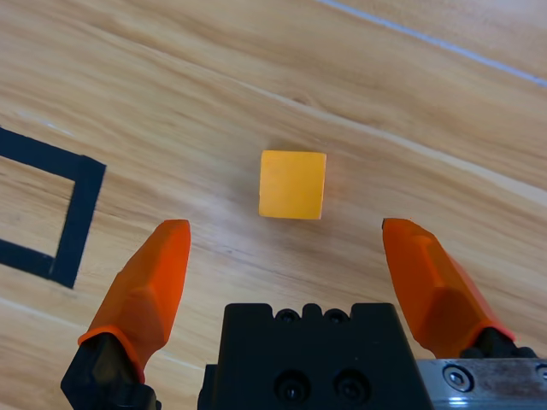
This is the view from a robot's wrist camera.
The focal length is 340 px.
| the point at (307,272) observed depth | 25 cm. |
| the point at (26,254) distance from viewpoint | 26 cm. |
| the point at (14,263) depth | 26 cm. |
| the point at (495,169) range from camera | 23 cm. |
